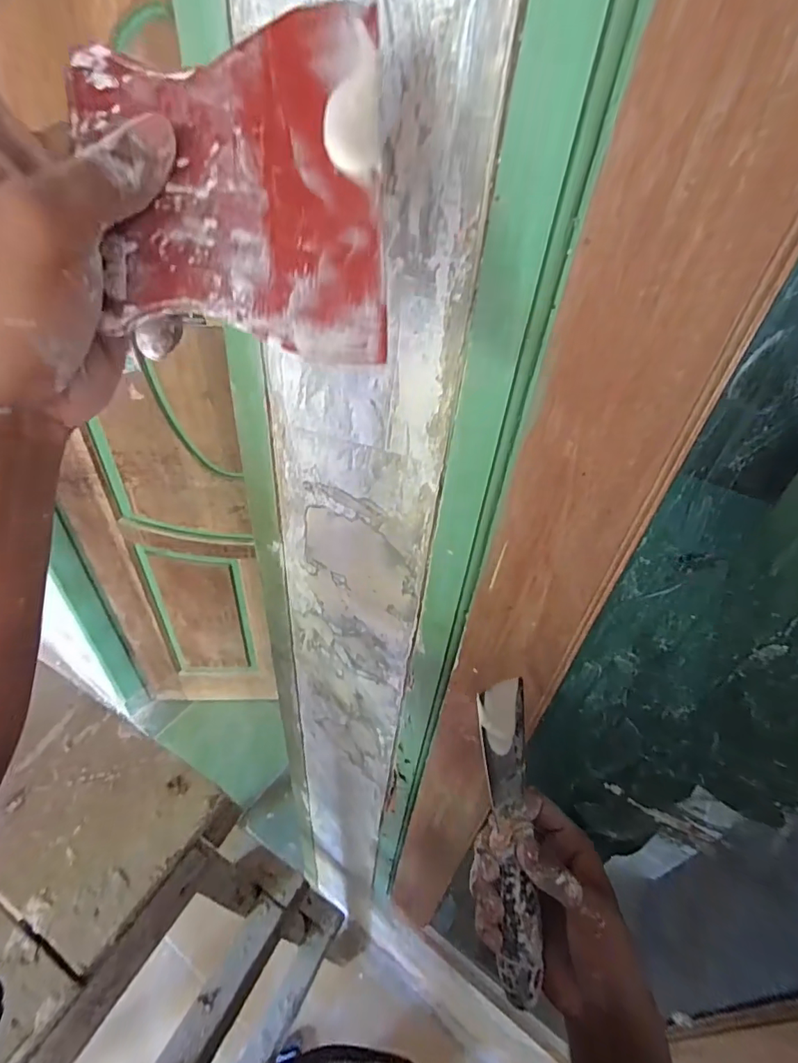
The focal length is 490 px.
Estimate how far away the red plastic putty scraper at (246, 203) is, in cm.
16.6
